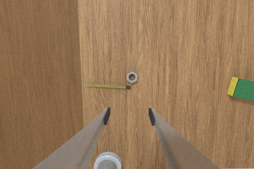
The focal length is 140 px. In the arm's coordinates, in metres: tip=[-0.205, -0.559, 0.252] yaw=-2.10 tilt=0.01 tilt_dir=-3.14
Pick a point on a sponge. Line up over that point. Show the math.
Sponge: at (246, 89)
Spot straight below the gripper: (129, 72)
Offset right in the picture ≈ 0.353 m
Offset up in the picture ≈ -0.044 m
Picture right, in the arm's axes = (cos(yaw), sin(yaw)) = (cos(-2.10), sin(-2.10)) = (-0.505, -0.863)
Picture up, in the arm's axes = (-sin(yaw), cos(yaw)) = (0.863, -0.505)
Move = offset right × picture right + offset up × picture up = 0.353 × (-0.505, -0.863) + (-0.044) × (0.863, -0.505) = (-0.216, -0.282) m
Goal = tip + move = (-0.205, -0.559) + (-0.216, -0.282) = (-0.421, -0.841) m
Distance to move = √((-0.216)² + (-0.282)²) = 0.355 m
Lined up before the move (within 0.02 m)? 0.355 ≥ 0.02, so no
